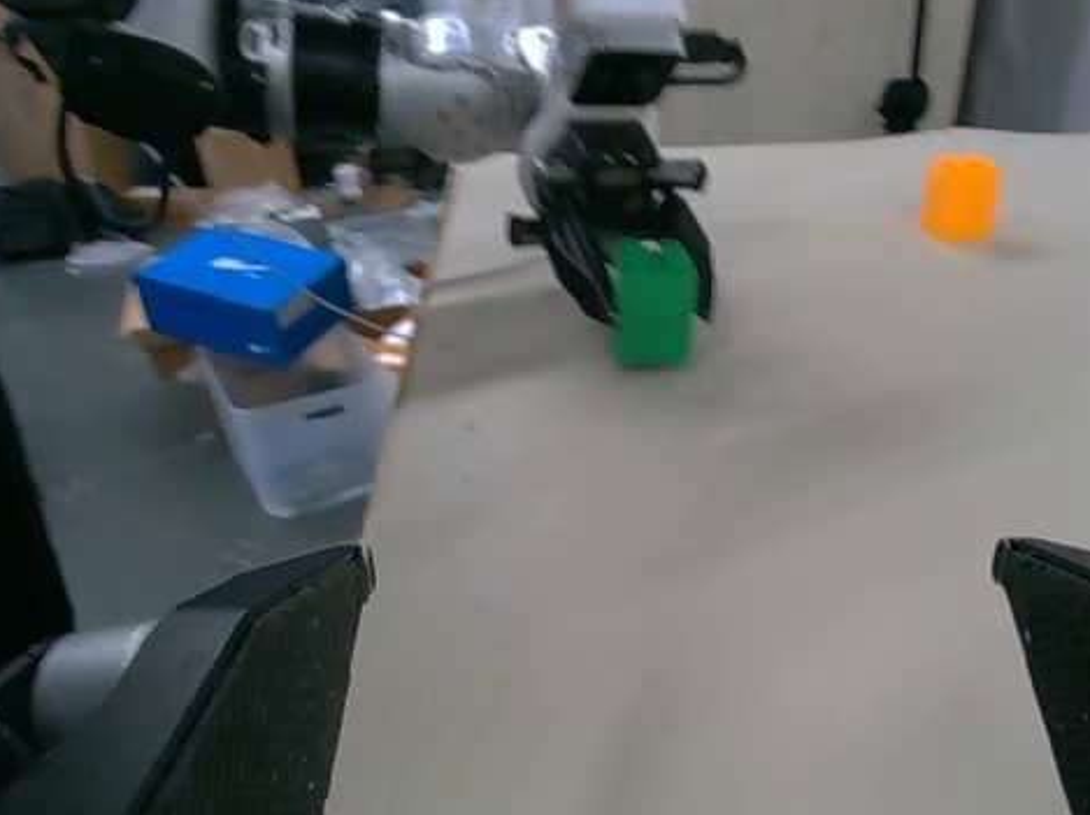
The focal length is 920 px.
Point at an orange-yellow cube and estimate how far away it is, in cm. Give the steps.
Location: (963, 196)
Endpoints: (957, 245), (966, 155)
Size in the image = √((966 − 957)² + (245 − 155)²) = 90 px
Physical size ≈ 4.9 cm
Distance = focal length × physical size ÷ size in the image = 920 × 4.9 ÷ 90 = 50.1 cm
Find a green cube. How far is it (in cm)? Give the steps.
Location: (654, 300)
Endpoints: (656, 242), (656, 368)
Size in the image = 368 − 242 = 126 px
Physical size ≈ 5.0 cm
Distance = focal length × physical size ÷ size in the image = 920 × 5.0 ÷ 126 = 36.5 cm
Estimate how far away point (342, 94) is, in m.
0.388
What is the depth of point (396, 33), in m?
0.395
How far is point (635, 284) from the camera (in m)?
0.349
